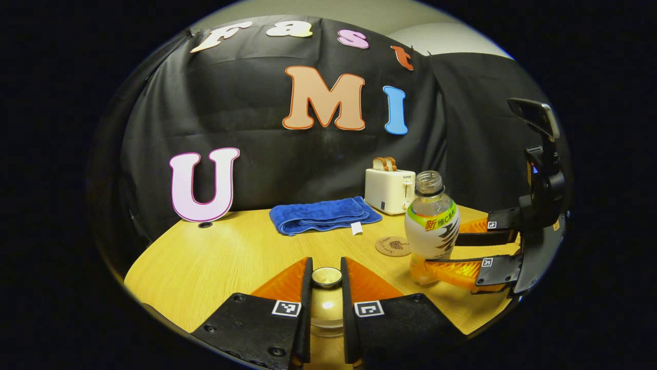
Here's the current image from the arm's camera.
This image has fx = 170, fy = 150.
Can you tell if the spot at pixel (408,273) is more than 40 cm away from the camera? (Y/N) N.
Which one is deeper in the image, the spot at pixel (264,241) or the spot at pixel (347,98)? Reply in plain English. Between the spot at pixel (347,98) and the spot at pixel (264,241), the more distant from the lens is the spot at pixel (347,98).
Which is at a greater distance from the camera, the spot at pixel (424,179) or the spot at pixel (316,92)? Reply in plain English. Of the pair the spot at pixel (424,179) and the spot at pixel (316,92), the one farther out is the spot at pixel (316,92).
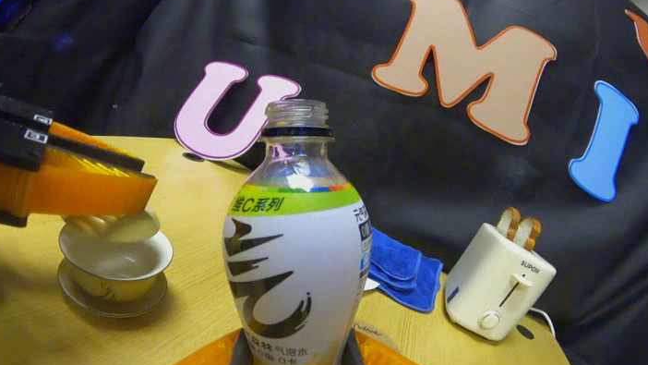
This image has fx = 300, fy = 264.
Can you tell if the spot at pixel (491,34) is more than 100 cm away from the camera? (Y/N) N.
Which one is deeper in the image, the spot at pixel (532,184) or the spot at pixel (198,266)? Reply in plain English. Between the spot at pixel (198,266) and the spot at pixel (532,184), the more distant from the lens is the spot at pixel (532,184).
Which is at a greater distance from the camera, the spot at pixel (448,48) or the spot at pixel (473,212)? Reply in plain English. Of the pair the spot at pixel (448,48) and the spot at pixel (473,212), the one farther out is the spot at pixel (473,212).
